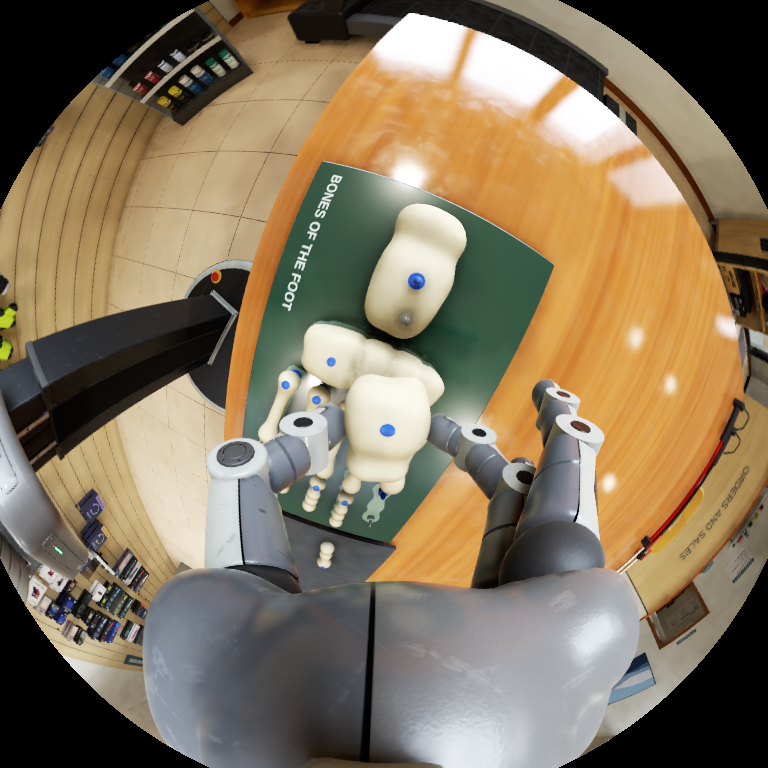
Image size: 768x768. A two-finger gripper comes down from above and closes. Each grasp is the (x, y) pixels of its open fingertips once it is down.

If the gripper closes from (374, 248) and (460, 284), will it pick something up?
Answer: Yes

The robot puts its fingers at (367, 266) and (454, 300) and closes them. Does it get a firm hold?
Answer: Yes

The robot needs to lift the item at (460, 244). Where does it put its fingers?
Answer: [[367, 253], [463, 293]]

